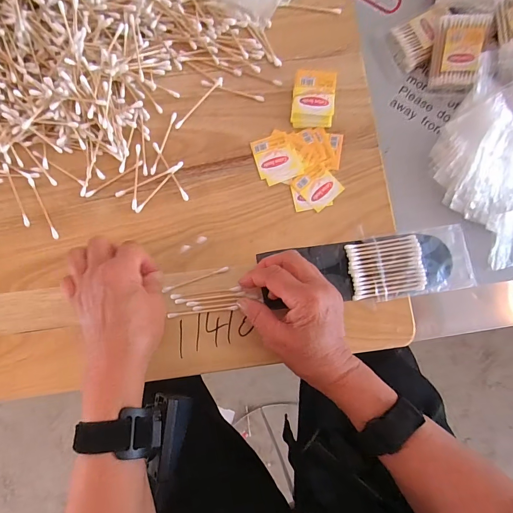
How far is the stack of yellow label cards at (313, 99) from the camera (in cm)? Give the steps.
Edge pixels: (313, 70), (313, 128)
True size: about 6.1 cm
Apparent size = 128 - 70 = 58 px
Focal length: about 340 px
Distance = focal length * true size / apparent size = 340 * 6.1 / 58 = 35.8 cm
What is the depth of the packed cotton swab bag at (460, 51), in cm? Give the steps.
Edge pixels: (466, 13), (451, 90)
True size: about 9.0 cm
Apparent size = sqrt((466 - 451)^2 + (90 - 13)^2) = 78 px
Distance = focal length * true size / apparent size = 340 * 9.0 / 78 = 39.2 cm
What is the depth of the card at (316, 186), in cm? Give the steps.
Edge pixels: (295, 209), (342, 185)
True size: about 5.6 cm
Apparent size = sqrt((342 - 295)^2 + (209 - 185)^2) = 53 px
Distance = focal length * true size / apparent size = 340 * 5.6 / 53 = 35.9 cm
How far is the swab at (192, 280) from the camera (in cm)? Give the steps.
Edge pixels: (162, 289), (228, 266)
True size: about 7.1 cm
Apparent size = sqrt((228 - 162)^2 + (289 - 266)^2) = 70 px
Distance = focal length * true size / apparent size = 340 * 7.1 / 70 = 34.5 cm
